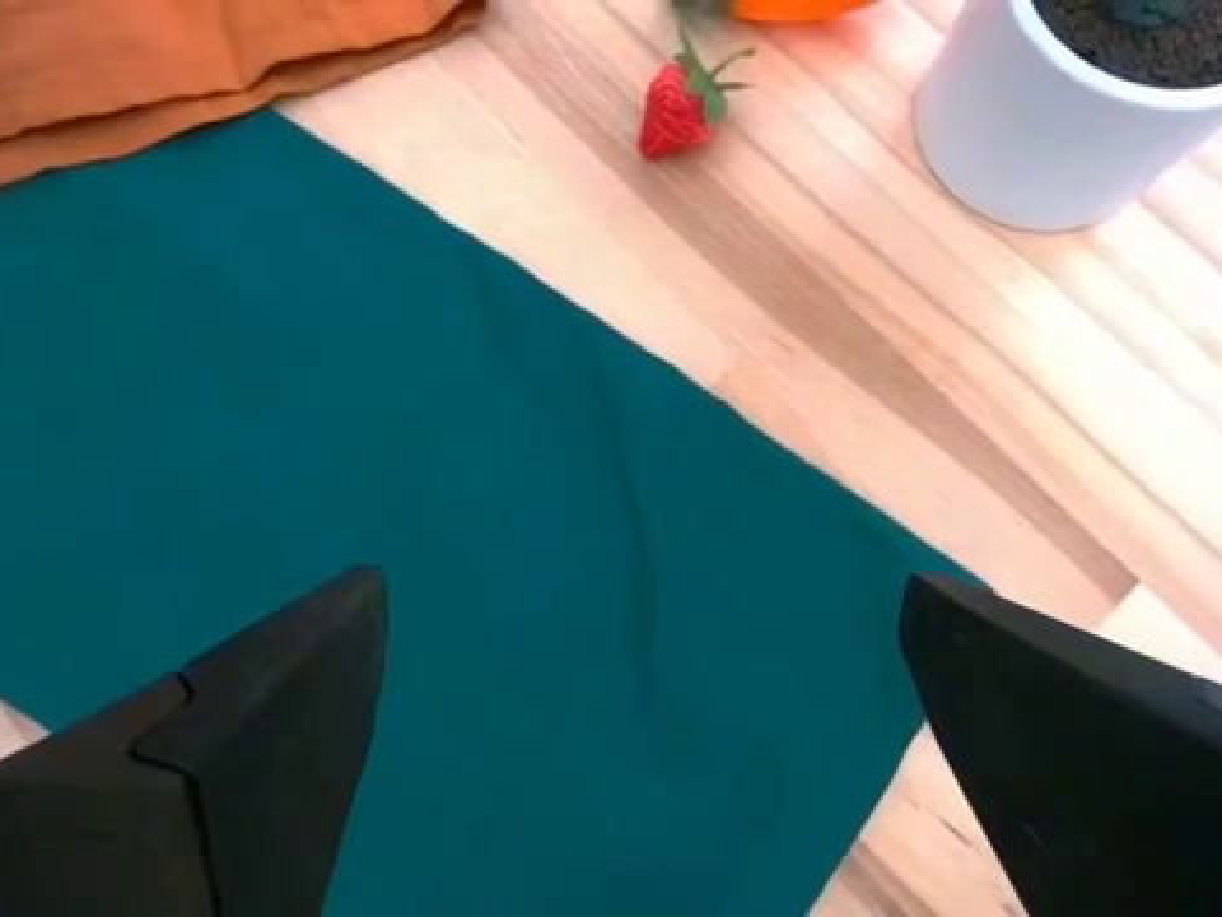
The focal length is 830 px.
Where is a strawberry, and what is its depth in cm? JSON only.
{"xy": [686, 98], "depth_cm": 30.4}
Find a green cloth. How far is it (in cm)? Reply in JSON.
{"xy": [273, 393], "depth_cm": 30.5}
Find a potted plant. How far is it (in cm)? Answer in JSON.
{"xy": [1078, 87], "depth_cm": 25.2}
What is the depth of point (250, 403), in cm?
30.4
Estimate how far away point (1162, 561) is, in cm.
28.9
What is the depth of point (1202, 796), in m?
0.065
